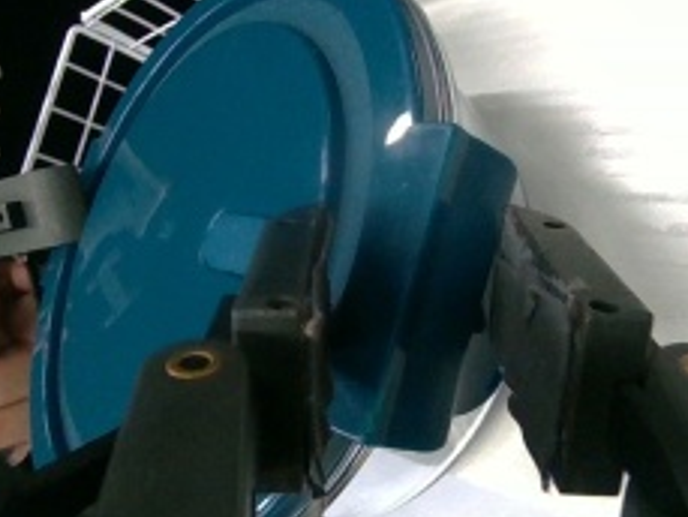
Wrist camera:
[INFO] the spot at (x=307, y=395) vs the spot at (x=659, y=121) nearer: spot at (x=307, y=395)
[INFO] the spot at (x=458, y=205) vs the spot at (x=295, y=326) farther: spot at (x=458, y=205)
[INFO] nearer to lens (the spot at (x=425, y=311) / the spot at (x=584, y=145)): spot at (x=425, y=311)
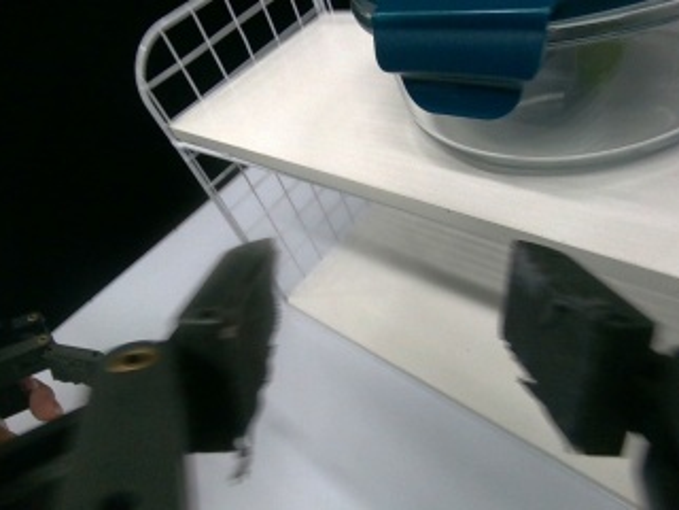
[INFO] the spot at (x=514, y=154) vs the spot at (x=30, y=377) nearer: spot at (x=514, y=154)
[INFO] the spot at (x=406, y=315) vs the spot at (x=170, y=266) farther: spot at (x=170, y=266)
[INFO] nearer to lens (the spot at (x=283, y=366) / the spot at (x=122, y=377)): spot at (x=122, y=377)
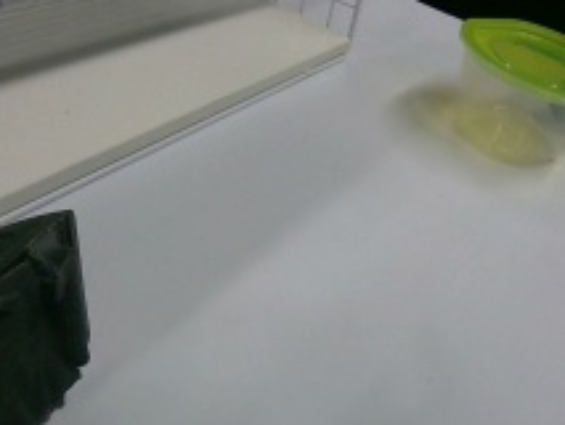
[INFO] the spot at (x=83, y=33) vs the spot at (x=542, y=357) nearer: spot at (x=542, y=357)
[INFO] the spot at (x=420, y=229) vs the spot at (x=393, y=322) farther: spot at (x=420, y=229)
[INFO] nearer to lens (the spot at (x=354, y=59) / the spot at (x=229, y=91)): spot at (x=229, y=91)
